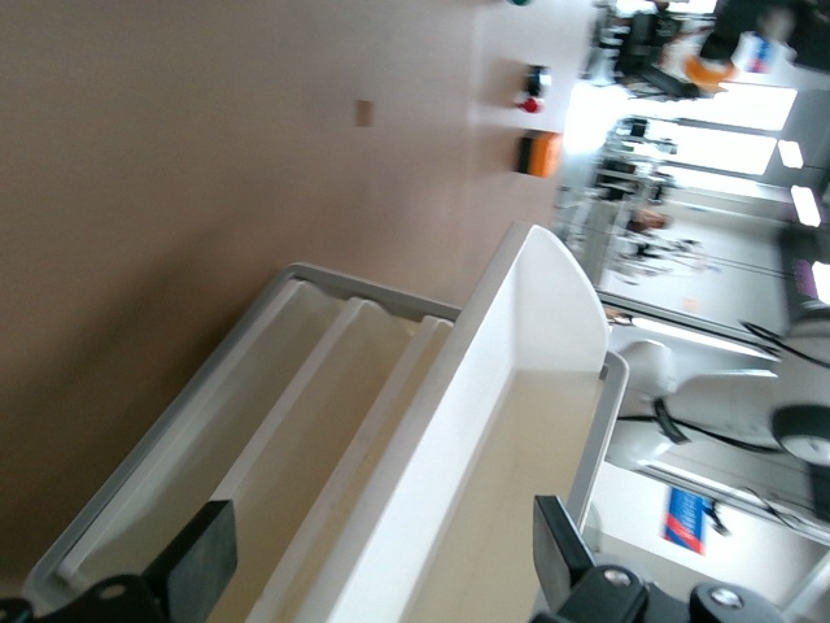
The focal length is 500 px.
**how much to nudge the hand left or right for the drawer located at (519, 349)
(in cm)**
For the drawer located at (519, 349): 7.6cm right.

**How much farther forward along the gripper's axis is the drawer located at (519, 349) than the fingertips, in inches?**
6.7in in the pointing direction.

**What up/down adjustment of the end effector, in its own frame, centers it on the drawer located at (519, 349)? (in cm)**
Go 2.6cm up.

